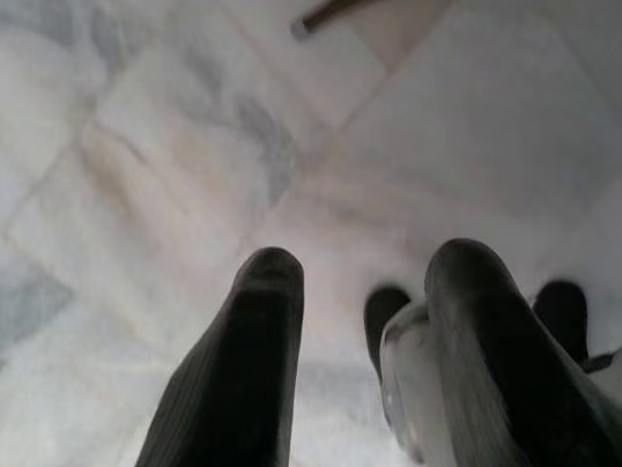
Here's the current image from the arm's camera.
Is the surface at (495,283) in front of the surface at (405,24), as seen from the camera?
Answer:
yes
For this image, determine the depth of the surface at (346,355). Answer in a sentence.
Answer:
That's 62.8 centimeters.
What's the camera depth reading for the surface at (169,167)? Tell me briefly.
Answer:
Estimated at 65.3 centimeters.
Based on this photo, what's the distance between the surface at (346,355) and the surface at (405,24)? Tell me briefly.
Answer:
44.6 centimeters
i need the depth for the surface at (12,134)
Tell me briefly.
Answer:
Estimated at 67.2 centimeters.
